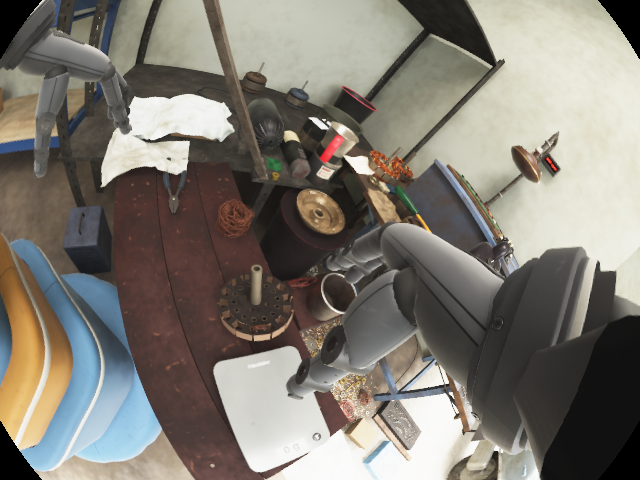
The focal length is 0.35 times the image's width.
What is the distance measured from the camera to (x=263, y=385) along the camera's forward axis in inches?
12.57

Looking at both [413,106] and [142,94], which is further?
[413,106]

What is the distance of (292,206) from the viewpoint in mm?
737

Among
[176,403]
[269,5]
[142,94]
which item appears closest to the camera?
[176,403]

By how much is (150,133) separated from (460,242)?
103.0cm

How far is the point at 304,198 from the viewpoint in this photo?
29.25 inches

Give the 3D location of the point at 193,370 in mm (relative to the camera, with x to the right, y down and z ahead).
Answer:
(-213, 219, 284)

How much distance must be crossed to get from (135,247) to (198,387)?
28.8 cm

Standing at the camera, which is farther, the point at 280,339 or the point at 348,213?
the point at 348,213

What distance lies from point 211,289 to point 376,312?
388mm

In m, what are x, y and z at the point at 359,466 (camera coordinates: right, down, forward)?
(0.174, 0.996, 0.595)

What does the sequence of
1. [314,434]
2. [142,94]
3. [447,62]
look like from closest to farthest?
[314,434] → [142,94] → [447,62]

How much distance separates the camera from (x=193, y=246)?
410 millimetres

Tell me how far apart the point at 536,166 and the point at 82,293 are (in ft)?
5.228

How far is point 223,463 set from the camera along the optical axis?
20.5 centimetres

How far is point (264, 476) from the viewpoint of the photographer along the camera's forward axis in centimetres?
21.8

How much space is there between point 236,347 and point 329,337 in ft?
1.057

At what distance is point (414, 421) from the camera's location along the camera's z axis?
0.817 m

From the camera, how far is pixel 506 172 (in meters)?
0.814

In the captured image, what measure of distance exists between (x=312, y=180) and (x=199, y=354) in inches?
25.86

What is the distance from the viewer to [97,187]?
0.612m

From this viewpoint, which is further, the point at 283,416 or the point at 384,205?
the point at 384,205

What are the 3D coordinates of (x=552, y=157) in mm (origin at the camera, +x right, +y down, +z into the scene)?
(1132, -402, 589)
